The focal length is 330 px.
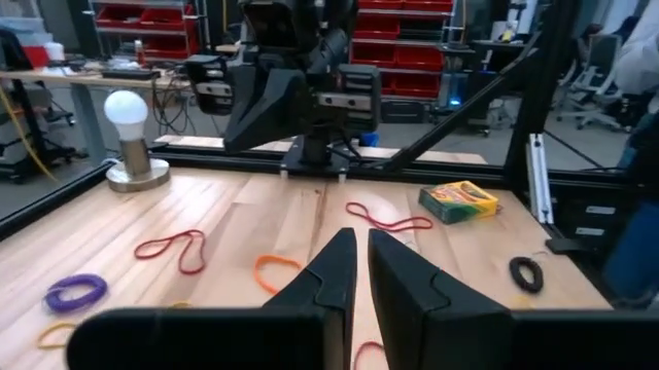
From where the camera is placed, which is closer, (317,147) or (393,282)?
(393,282)

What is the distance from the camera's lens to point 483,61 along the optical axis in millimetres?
3575

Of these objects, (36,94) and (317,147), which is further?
(36,94)

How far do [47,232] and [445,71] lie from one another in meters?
4.10

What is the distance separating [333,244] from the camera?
9.2 centimetres

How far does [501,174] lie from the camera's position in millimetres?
625

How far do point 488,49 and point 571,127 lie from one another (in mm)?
1493

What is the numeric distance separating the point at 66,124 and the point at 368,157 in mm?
3538

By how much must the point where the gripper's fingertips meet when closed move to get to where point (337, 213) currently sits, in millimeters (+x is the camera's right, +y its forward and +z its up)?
(-3, 402, -19)

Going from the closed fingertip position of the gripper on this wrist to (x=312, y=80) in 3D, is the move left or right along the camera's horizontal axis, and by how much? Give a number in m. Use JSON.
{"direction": "left", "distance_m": 0.027}

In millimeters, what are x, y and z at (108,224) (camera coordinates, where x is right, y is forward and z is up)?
(-312, 461, -51)

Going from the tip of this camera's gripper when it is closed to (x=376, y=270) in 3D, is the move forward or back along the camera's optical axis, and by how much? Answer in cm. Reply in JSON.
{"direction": "back", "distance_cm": 2.0}

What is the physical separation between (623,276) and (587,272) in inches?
12.54

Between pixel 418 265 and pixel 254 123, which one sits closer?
pixel 418 265

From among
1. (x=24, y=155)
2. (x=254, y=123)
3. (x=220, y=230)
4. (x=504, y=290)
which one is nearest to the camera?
(x=254, y=123)

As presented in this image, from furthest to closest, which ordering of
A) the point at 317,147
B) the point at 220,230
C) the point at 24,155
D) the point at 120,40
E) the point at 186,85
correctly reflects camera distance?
the point at 120,40
the point at 24,155
the point at 186,85
the point at 317,147
the point at 220,230

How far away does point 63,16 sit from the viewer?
4.17 meters

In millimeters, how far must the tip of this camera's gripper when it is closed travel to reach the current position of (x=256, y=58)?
238

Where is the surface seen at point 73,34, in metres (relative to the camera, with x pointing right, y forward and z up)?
(-3.357, 4.280, 1.999)

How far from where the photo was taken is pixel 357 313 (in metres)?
0.33

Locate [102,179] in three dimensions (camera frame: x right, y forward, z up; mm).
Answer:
(-403, 579, 15)

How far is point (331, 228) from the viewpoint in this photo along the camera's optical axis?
0.47 meters

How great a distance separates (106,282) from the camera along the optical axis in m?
0.36

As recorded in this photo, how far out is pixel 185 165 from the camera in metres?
0.65

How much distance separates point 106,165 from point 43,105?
2.62 metres

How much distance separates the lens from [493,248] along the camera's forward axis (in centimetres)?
44.3

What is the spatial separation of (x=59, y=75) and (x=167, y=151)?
1.79 m
